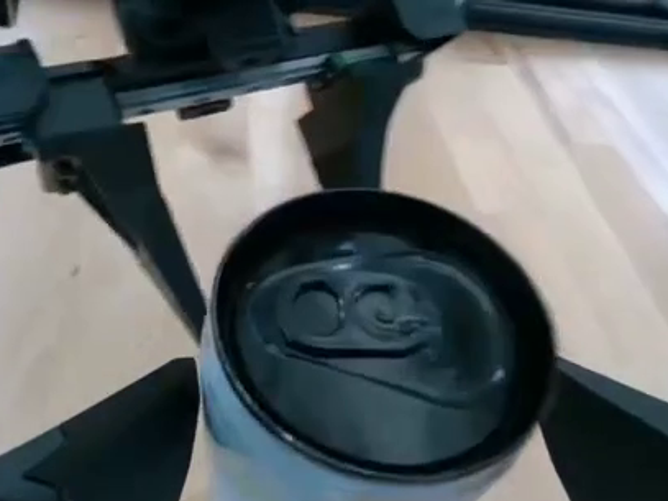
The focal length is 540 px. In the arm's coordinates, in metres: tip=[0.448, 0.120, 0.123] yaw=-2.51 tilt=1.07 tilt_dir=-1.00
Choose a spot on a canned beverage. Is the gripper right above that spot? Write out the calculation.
Canned beverage: pixel (378, 345)
Spot straight below the gripper: (367, 386)
Error right in the image ≈ -0.002 m
Error up in the image ≈ -0.005 m (measured in the arm's xy plane; from this camera angle, the point appears above the landing spot)
Image right, in the arm's axes = (cos(yaw), sin(yaw)) = (cos(-2.51), sin(-2.51)) = (-0.807, -0.590)
Image up, in the arm's axes = (-sin(yaw), cos(yaw)) = (0.590, -0.807)
Move = error right * image right + error up * image up = -0.002 * (-0.807, -0.590) + (-0.005) * (0.590, -0.807) = (-0.001, 0.005) m
Target = tip + move = (0.448, 0.120) + (-0.001, 0.005) = (0.447, 0.125) m
Length of the move = sqrt((-0.001)^2 + 0.005^2) = 0.005 m
Lined up (within 0.02 m)? 0.005 < 0.02, so yes
